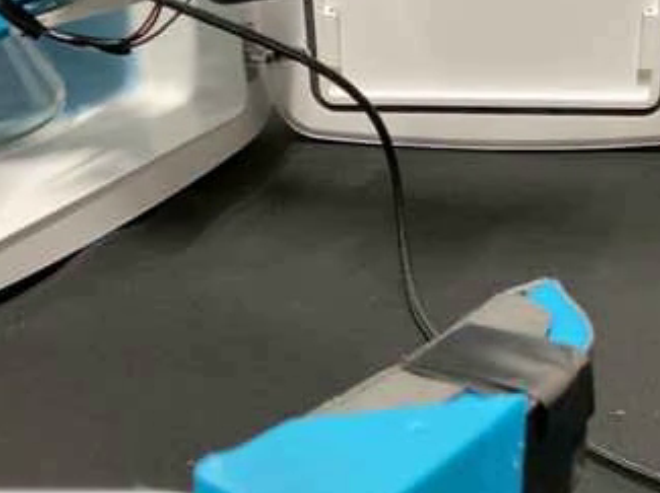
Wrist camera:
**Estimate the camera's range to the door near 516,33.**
20.2 inches

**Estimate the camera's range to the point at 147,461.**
12.7 inches

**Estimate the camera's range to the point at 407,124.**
21.6 inches

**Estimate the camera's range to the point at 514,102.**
20.7 inches

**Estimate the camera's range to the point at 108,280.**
17.1 inches

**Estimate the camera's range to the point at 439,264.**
16.7 inches

